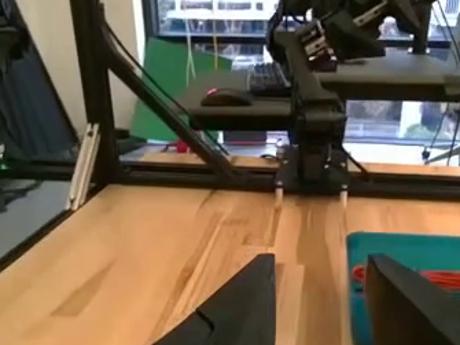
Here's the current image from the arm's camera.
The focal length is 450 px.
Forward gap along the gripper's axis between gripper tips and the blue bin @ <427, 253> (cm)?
Estimated 33.7 centimeters.

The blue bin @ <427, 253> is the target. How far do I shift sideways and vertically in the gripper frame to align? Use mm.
Shift 145 millimeters to the right and 175 millimeters down.

